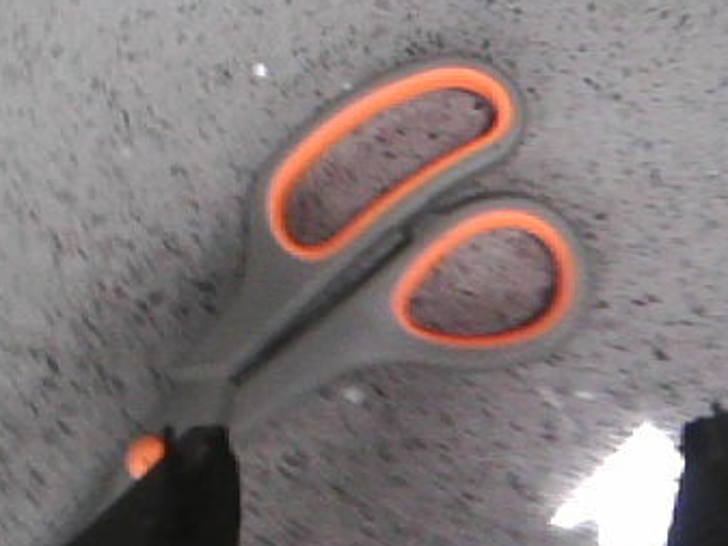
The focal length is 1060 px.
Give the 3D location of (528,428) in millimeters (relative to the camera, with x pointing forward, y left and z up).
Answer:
(256, -39, -37)

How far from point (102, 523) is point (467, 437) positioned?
171mm

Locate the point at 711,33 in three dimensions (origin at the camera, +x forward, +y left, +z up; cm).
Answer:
(26.9, -9.1, 6.3)

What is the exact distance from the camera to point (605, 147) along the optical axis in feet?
0.87

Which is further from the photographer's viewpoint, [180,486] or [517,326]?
[517,326]

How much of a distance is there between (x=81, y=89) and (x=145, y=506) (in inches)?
7.57

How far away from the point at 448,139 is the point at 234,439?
8.9 centimetres

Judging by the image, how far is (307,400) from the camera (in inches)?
10.21

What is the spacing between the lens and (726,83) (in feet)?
0.88

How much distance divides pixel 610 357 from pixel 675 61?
3.10 inches

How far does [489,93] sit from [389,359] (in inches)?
2.71

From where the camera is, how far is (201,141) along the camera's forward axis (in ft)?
0.88

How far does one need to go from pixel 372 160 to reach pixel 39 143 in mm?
81

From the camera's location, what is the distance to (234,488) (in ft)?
0.37

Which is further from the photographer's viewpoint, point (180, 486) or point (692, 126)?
point (692, 126)

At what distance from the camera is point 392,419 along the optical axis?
0.26 m

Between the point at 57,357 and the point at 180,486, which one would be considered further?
the point at 57,357

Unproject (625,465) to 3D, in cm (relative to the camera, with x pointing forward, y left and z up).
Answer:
(25.4, -6.2, -4.6)

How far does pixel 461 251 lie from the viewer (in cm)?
26.3

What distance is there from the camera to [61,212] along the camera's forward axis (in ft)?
0.87

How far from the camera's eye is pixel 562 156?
26.6cm
